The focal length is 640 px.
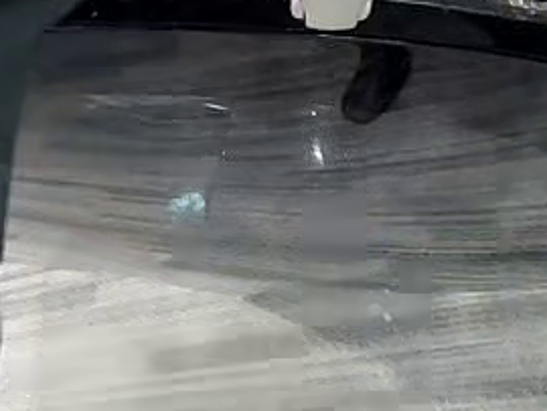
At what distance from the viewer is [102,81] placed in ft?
0.660

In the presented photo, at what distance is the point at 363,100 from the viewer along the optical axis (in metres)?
0.194

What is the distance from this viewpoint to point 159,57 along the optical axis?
0.605 ft

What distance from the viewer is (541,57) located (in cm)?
14.8

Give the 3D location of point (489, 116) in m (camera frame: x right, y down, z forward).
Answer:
(0.074, -0.031, 0.218)

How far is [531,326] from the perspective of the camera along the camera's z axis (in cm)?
70.1

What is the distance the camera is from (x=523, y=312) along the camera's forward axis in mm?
700

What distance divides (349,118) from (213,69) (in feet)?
0.143

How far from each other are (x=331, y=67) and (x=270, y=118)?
39 millimetres

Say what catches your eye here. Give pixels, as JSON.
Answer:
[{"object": "door", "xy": [424, 140]}]

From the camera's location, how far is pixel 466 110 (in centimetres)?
21.2

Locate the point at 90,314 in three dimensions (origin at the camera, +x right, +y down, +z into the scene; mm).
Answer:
(-266, 156, 953)

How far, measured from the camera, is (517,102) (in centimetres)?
20.6
